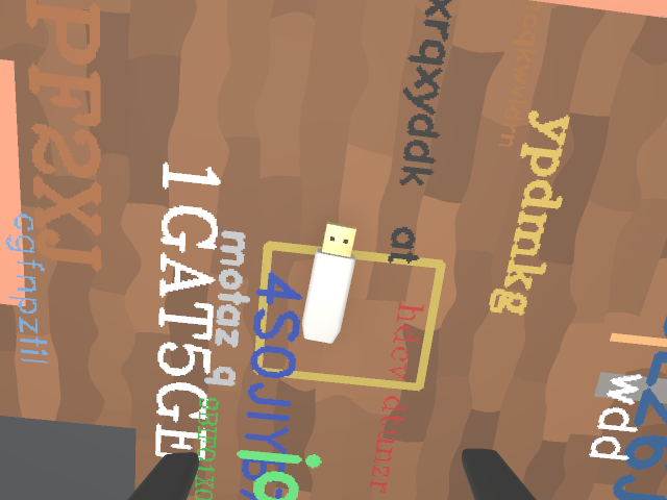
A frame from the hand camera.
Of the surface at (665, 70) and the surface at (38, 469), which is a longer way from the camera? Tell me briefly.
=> That would be the surface at (38, 469).
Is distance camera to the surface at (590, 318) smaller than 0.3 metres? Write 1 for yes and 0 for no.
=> 1
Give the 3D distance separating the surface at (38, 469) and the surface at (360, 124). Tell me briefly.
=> Best guess: 0.215 metres.
